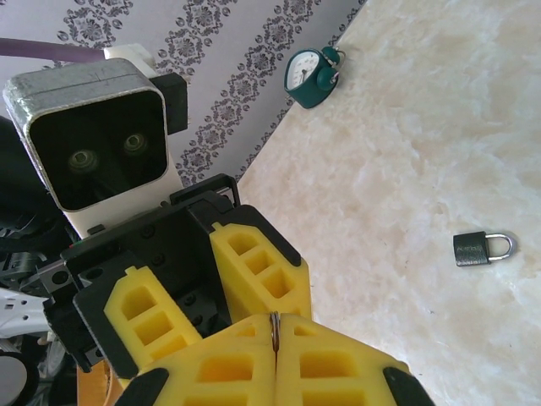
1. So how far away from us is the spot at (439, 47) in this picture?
17.2 inches
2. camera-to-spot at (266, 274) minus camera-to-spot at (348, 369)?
2.3 inches
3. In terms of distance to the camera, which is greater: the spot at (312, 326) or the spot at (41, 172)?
the spot at (41, 172)
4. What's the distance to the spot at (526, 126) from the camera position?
13.0 inches
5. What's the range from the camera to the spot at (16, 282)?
9.2 inches
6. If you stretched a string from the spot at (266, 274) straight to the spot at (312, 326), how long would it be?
1.8 inches
